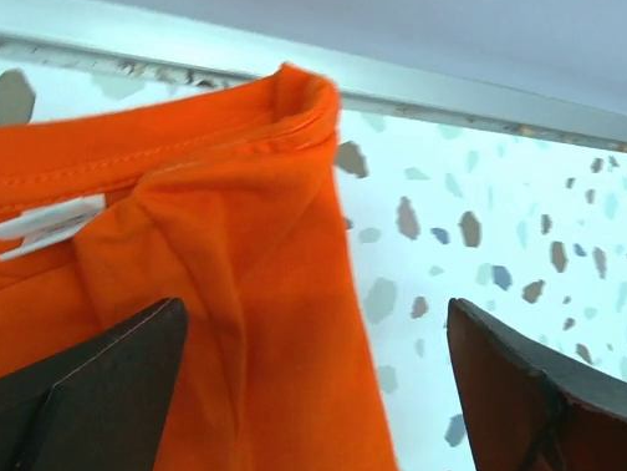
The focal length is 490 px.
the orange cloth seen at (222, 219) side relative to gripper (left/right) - left
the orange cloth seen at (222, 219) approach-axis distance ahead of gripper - 1.1 inches
